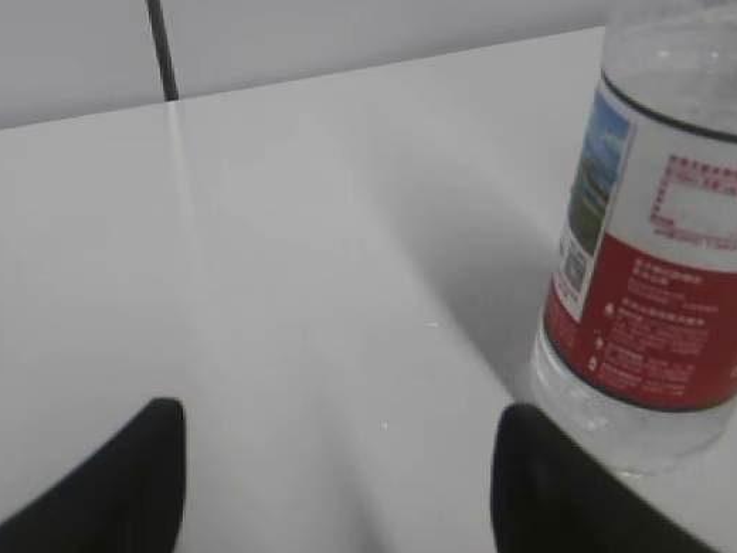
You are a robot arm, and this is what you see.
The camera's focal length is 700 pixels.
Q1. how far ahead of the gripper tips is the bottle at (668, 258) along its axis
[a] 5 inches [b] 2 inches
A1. b

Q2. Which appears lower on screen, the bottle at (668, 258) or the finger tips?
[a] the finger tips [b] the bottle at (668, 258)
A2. a

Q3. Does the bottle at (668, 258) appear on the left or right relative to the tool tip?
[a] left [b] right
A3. b

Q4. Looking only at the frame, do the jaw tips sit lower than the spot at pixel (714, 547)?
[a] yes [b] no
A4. b

